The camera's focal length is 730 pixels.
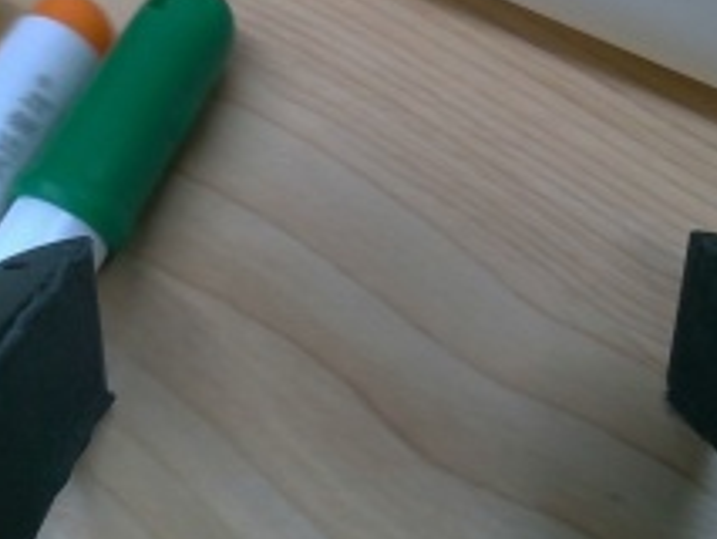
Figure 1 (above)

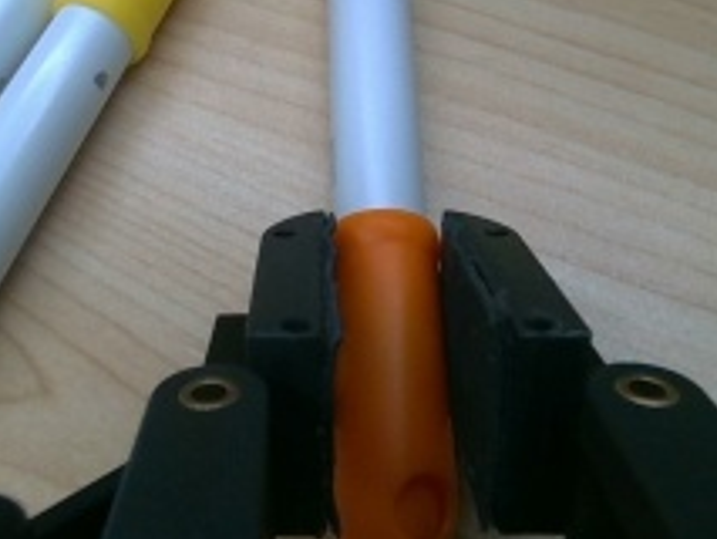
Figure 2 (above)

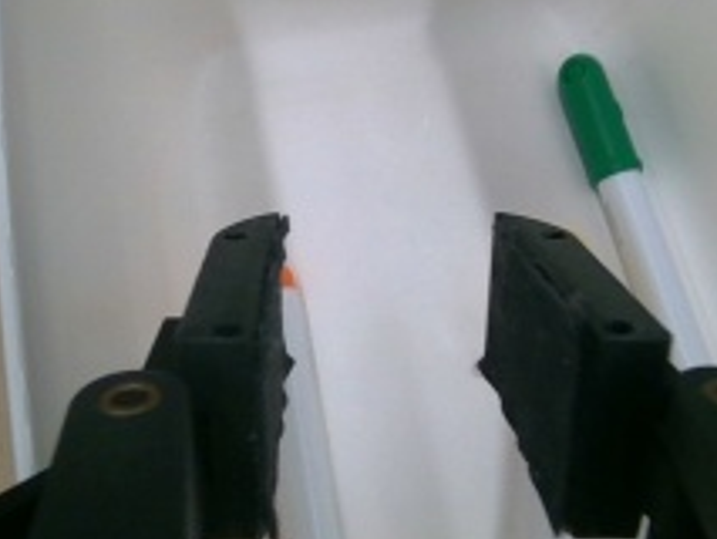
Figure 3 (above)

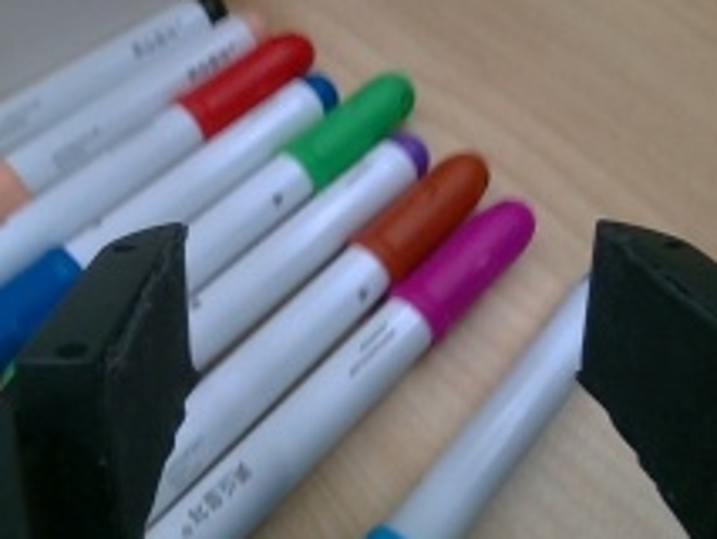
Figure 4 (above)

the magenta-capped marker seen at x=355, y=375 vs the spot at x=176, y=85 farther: The spot at x=176, y=85.
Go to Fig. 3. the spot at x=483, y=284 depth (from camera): 24 centimeters.
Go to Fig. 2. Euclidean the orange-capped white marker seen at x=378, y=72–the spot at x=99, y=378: 6 centimeters.
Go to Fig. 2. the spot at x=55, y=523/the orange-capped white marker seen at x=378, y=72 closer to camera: The spot at x=55, y=523.
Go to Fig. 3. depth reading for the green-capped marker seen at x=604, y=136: 24 centimeters.
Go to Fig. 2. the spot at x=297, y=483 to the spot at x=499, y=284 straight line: 3 centimeters.
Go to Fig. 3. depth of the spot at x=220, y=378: 7 centimeters.
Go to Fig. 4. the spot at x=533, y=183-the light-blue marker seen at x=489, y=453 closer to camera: The light-blue marker seen at x=489, y=453.
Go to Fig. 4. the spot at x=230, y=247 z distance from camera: 18 centimeters.
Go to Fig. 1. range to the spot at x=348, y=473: 10 centimeters.
